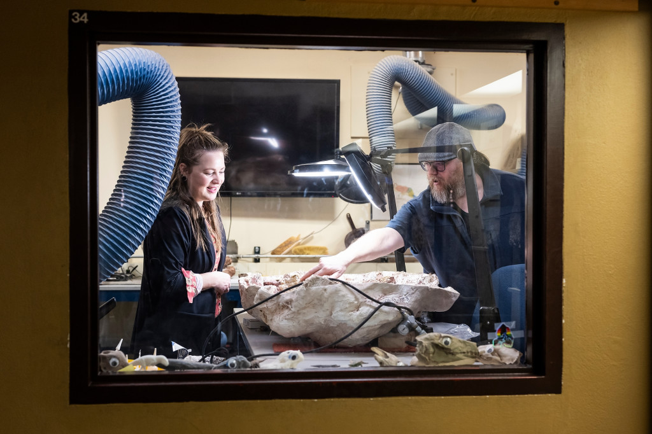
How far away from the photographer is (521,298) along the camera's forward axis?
1.58 metres

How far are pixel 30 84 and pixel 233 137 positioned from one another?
61cm

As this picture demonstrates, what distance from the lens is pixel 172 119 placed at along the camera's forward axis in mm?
1626

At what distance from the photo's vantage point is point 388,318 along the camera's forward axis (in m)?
1.68

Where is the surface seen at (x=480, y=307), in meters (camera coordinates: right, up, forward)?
(0.57, -0.34, 1.76)

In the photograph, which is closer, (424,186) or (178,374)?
(178,374)

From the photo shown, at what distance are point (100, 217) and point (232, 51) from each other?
682 millimetres

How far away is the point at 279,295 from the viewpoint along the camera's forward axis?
1.70 metres

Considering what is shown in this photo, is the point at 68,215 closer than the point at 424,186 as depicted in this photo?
Yes

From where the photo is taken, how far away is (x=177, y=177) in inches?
64.1

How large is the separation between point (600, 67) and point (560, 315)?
0.78 meters

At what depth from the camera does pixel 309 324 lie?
167 cm

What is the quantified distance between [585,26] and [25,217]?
5.78 feet

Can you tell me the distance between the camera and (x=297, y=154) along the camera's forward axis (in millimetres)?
1687

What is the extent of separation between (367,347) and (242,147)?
0.83 m

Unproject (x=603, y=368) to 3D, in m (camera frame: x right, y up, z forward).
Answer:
(0.87, -0.47, 1.49)

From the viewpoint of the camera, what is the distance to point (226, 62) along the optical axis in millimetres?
1575

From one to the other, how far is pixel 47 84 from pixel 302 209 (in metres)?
0.86

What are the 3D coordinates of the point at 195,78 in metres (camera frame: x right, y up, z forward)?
(-0.44, 0.47, 1.60)

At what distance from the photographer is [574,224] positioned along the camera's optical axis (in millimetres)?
1467

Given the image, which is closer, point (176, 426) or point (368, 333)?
point (176, 426)
